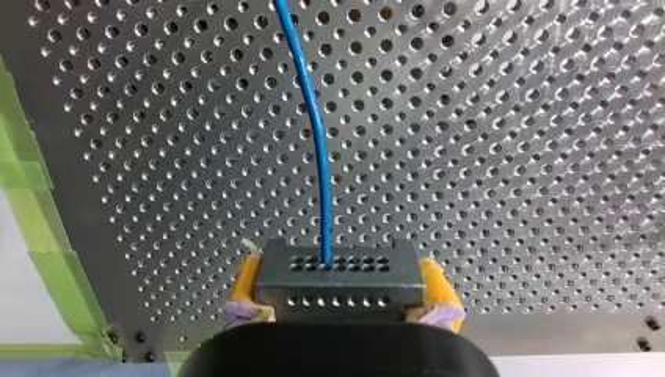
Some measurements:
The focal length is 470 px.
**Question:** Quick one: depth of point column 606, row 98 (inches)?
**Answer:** 13.0

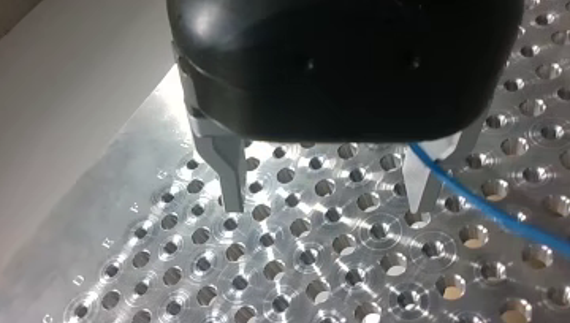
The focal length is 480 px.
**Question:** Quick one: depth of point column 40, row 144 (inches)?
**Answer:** 61.2

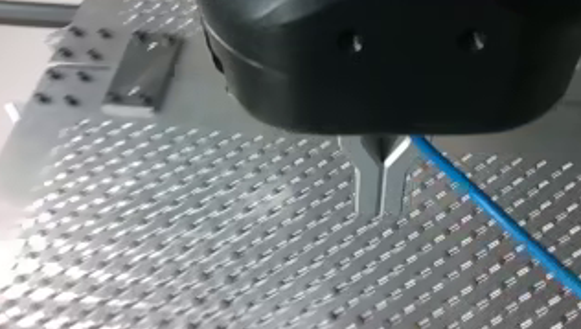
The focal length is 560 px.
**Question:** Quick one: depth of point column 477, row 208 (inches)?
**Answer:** 16.8

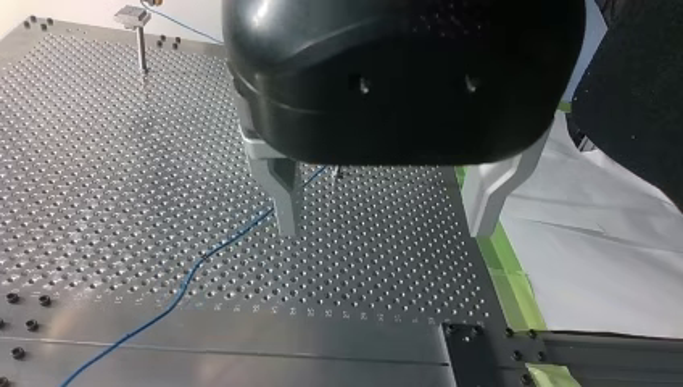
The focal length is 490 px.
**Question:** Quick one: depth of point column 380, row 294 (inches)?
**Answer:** 22.8

